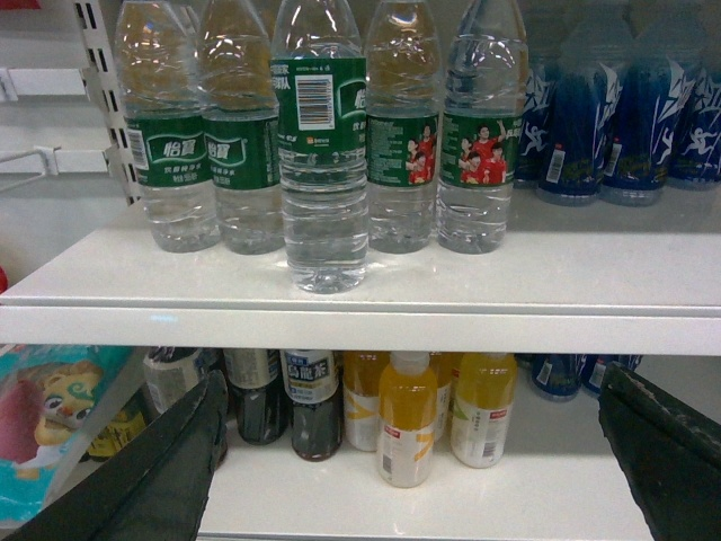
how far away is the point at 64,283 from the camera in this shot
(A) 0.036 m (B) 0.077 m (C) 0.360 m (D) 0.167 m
(C)
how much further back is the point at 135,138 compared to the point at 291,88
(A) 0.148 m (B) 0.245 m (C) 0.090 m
(C)
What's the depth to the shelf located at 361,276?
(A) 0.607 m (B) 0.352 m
(B)
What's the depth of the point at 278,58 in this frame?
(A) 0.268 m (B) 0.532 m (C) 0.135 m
(A)
